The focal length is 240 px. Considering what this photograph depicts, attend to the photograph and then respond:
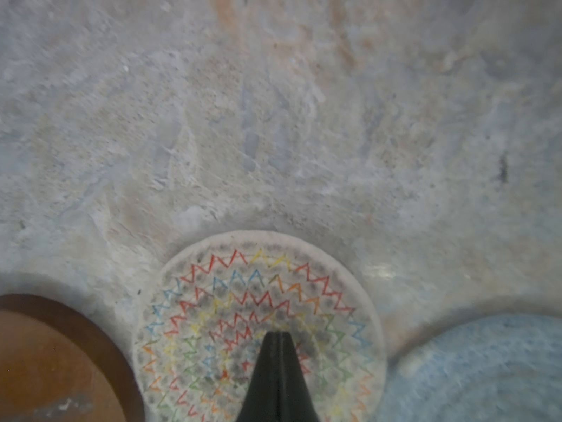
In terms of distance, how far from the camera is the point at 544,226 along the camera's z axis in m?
0.086

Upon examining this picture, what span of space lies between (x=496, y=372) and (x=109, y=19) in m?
0.198

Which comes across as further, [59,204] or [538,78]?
[59,204]

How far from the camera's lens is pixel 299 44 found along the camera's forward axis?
0.083 meters

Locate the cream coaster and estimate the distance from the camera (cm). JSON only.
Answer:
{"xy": [256, 292], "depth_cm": 9.9}

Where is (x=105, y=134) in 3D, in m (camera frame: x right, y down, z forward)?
(-0.071, -0.029, 0.096)

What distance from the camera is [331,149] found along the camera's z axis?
8.8 cm

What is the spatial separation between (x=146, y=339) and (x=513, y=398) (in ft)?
0.519

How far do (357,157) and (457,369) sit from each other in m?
0.092

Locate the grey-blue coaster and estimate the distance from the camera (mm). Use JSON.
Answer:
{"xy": [505, 365], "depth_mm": 95}

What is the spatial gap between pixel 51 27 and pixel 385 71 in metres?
0.127

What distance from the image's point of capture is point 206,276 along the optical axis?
0.328 feet

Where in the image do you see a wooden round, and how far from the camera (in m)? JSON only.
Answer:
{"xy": [31, 358], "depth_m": 0.111}

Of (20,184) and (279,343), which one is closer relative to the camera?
(279,343)

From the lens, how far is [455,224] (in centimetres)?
8.8

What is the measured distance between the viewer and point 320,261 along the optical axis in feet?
0.306

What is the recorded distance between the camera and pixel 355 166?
0.290ft

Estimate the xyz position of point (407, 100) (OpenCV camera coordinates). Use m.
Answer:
(0.044, -0.036, 0.083)

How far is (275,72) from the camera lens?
8.5 centimetres

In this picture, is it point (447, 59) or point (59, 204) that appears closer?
point (447, 59)
